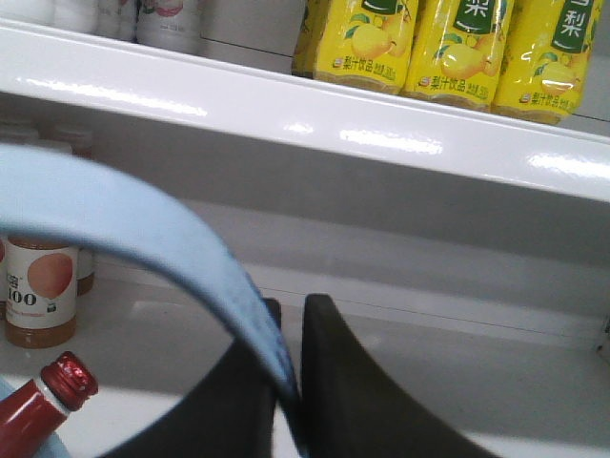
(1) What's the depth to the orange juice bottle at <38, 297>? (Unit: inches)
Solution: It's about 17.6 inches away.
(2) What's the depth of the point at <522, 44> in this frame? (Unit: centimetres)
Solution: 32.1 centimetres or so.
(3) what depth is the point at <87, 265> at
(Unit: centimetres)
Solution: It's about 54.2 centimetres away.
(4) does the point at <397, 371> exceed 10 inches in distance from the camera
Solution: yes
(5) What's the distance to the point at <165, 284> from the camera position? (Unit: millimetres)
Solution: 594 millimetres, roughly.
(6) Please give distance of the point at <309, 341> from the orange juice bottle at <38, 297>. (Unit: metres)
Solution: They're about 0.434 metres apart.
